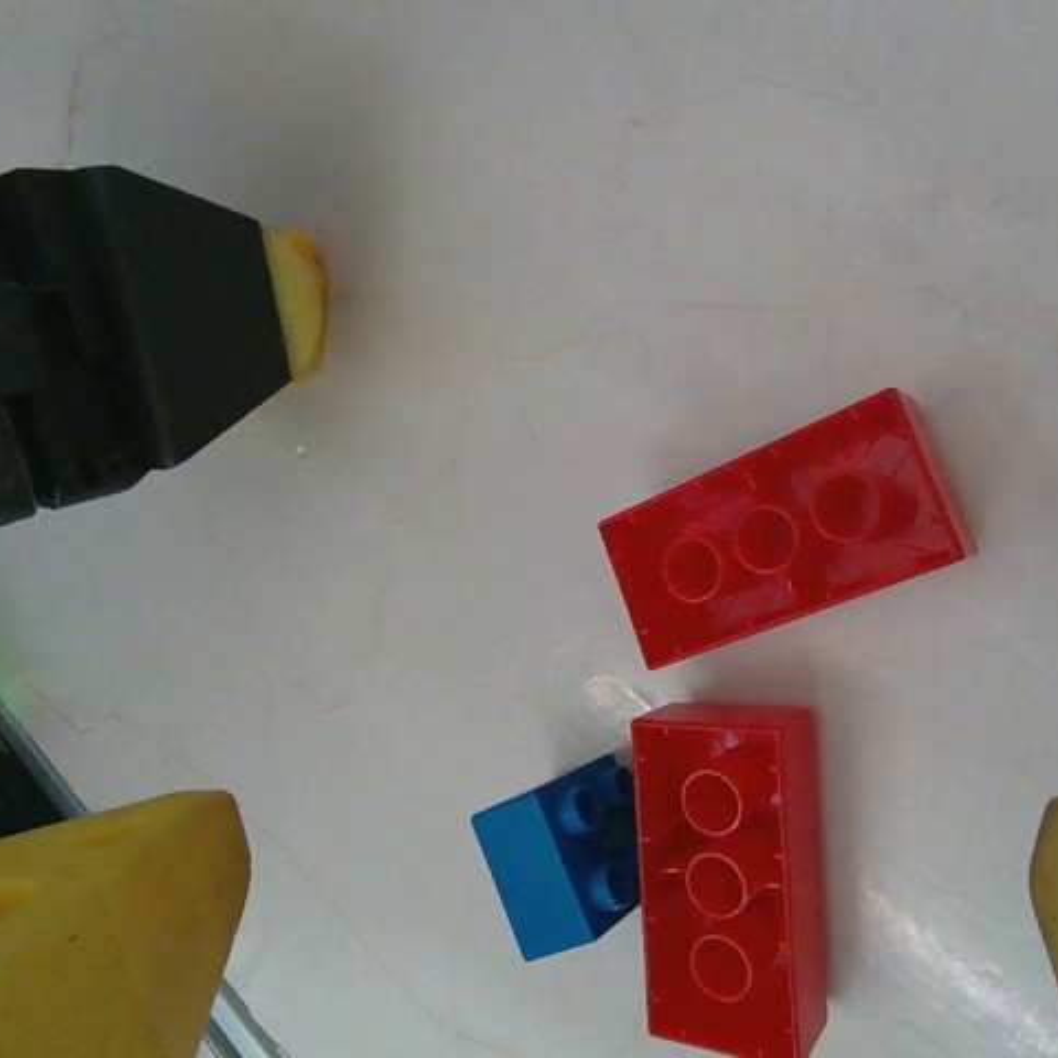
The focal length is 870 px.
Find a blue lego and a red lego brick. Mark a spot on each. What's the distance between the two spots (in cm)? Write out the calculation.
Blue lego: pixel (556, 843), depth ≈ 17.2 cm
Red lego brick: pixel (836, 512), depth ≈ 15.3 cm
Difference in the image plane ≈ 8.3 cm
Depth difference = 17.2 − 15.3 = 1.9 cm
Distance = √(difference in the image plane² + depth difference²) = √(8.3² + 1.9²) = 8.5 cm
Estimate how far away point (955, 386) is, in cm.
16.3
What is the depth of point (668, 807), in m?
0.170
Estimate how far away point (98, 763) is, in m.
0.305
